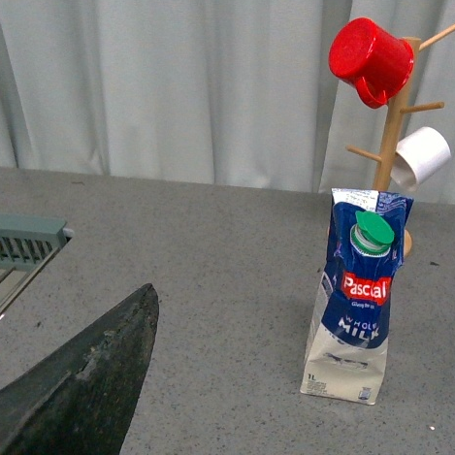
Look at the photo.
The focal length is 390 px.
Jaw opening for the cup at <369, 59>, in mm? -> 64 millimeters
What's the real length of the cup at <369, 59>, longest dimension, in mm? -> 90 millimeters
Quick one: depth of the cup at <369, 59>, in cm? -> 40 centimeters
